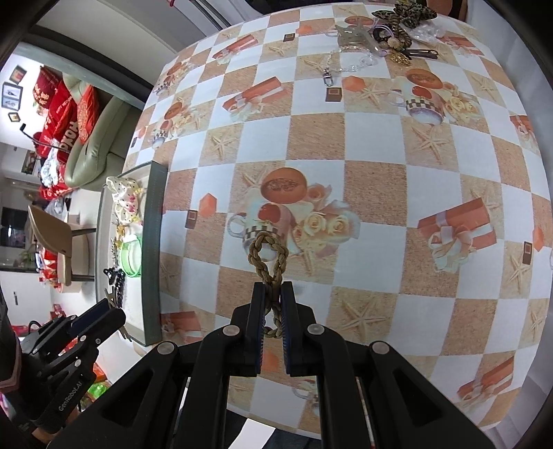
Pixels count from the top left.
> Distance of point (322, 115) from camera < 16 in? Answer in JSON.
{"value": true}
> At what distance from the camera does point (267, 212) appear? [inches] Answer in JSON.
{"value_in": 9.1}
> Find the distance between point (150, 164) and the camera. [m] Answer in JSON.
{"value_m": 0.280}
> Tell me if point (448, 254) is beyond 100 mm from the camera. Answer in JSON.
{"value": true}
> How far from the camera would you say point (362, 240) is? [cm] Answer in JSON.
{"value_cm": 19.0}
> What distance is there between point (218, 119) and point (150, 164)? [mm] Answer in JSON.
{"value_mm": 126}
